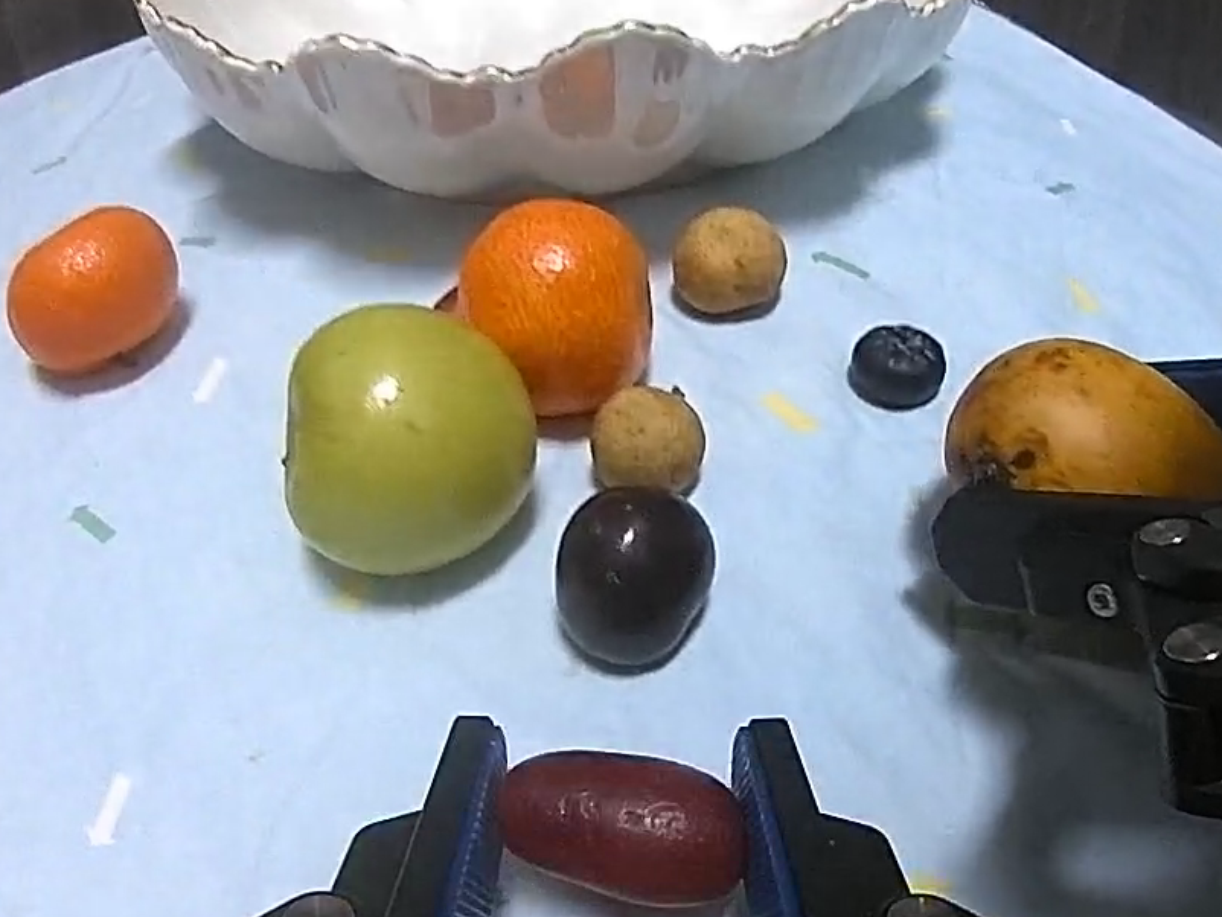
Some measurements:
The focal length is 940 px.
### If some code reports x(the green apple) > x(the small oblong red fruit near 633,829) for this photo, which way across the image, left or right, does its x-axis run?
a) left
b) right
a)

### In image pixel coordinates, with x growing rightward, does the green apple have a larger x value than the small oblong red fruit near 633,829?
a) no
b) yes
a)

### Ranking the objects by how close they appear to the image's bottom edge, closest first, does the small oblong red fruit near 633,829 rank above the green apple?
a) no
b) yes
b)

